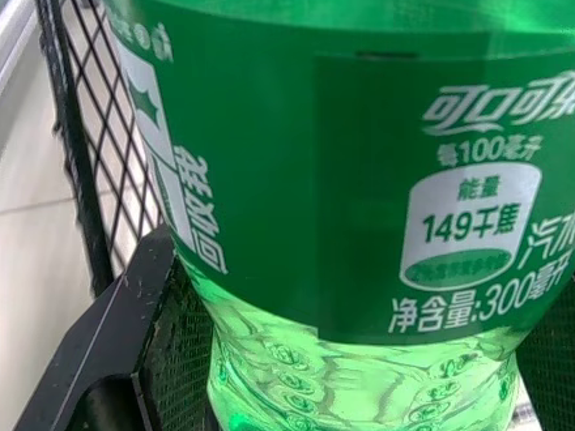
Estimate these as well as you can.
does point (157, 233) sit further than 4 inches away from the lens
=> nope
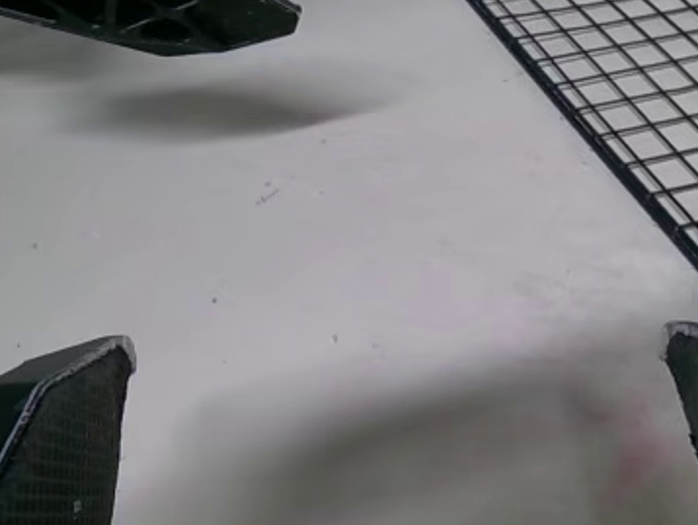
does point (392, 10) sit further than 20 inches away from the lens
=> nope
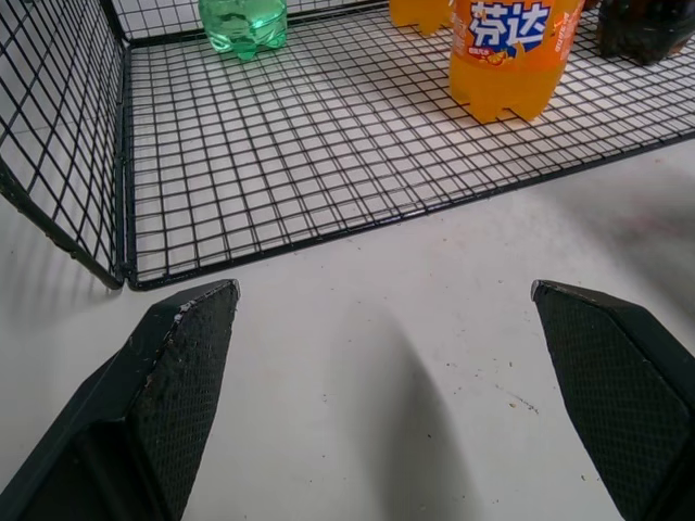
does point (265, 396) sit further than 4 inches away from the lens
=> yep
